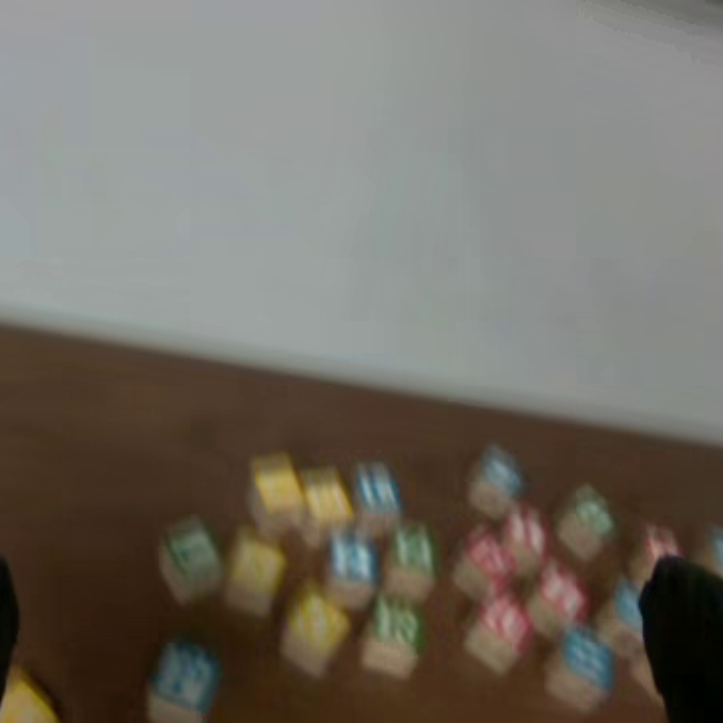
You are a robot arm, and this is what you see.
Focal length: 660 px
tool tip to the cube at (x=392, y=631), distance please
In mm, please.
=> 345
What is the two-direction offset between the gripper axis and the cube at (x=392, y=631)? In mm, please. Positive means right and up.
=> (43, -260)
